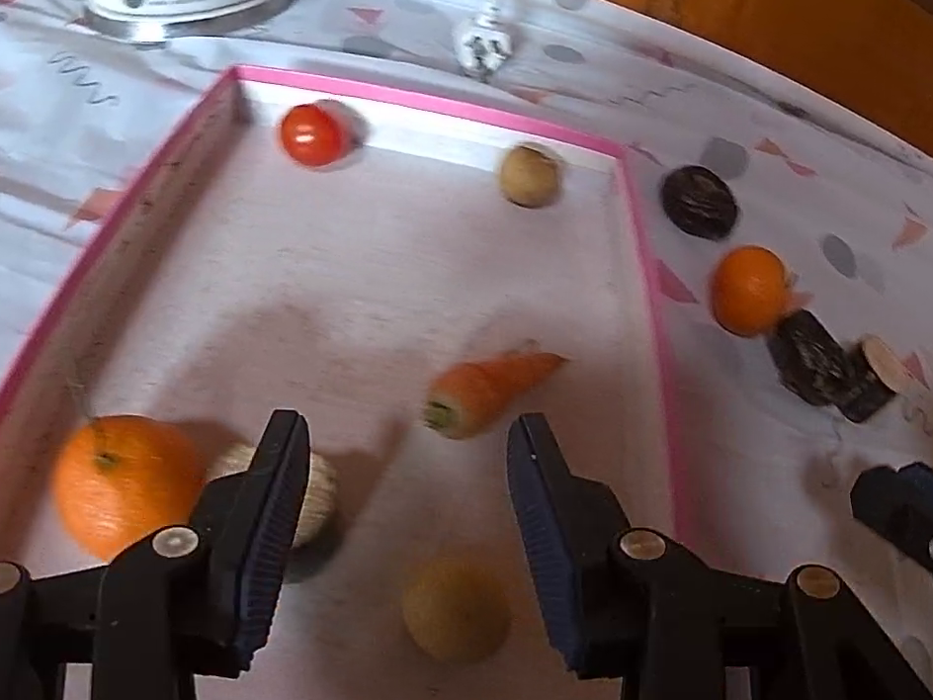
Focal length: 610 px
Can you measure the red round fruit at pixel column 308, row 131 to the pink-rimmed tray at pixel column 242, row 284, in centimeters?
About 7.4 centimeters apart.
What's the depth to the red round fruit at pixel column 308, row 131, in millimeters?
249 millimeters, roughly.
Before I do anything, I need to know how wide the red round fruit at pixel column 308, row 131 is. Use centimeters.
Around 2.6 centimeters across.
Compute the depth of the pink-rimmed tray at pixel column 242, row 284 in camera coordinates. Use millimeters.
Estimated at 214 millimeters.
